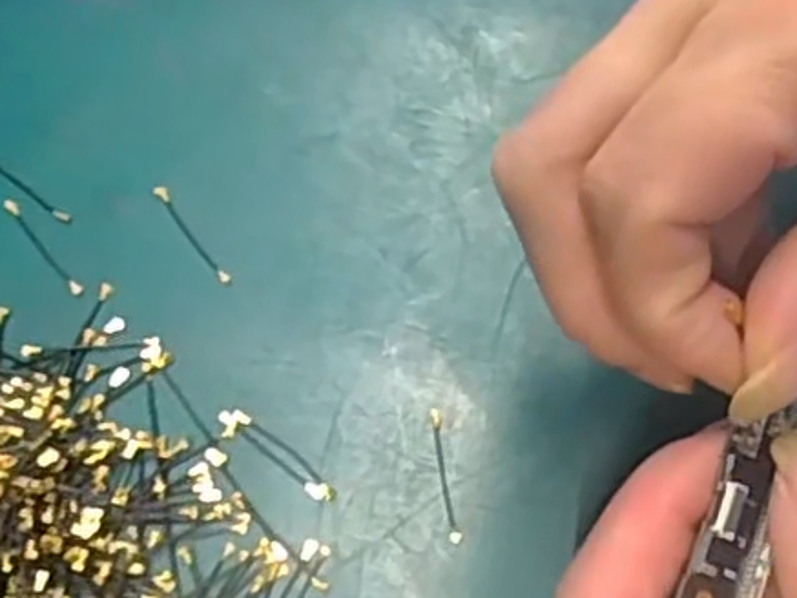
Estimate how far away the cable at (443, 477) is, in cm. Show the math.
Edges: (435, 408), (456, 544)
Real size ≈ 2.8 cm
Size in the image = √((456 - 435)² + (544 - 408)²) = 138 px
Focal length ≈ 1100 px
Depth = focal length × real size / size in the image = 1100 × 2.8 / 138 = 22.3 cm
